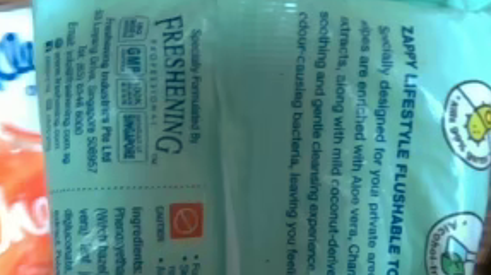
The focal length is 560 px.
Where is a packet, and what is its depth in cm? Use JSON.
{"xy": [272, 77], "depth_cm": 6.6}
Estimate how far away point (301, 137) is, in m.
0.068
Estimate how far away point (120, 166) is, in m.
0.069
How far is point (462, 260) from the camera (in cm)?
7.1
